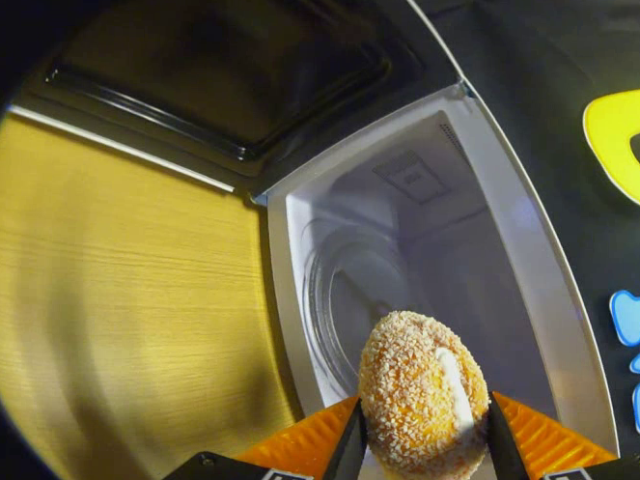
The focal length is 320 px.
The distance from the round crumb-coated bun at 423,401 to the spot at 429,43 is 22.7 cm.
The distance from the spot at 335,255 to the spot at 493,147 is 17.9 cm.
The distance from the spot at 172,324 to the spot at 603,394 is 26.9 cm.
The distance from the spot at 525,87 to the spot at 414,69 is 38.4 cm.
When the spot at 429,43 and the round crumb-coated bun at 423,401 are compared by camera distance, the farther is the spot at 429,43.
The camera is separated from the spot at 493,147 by 15.7 cm.
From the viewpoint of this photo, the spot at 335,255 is 29.0 cm away.
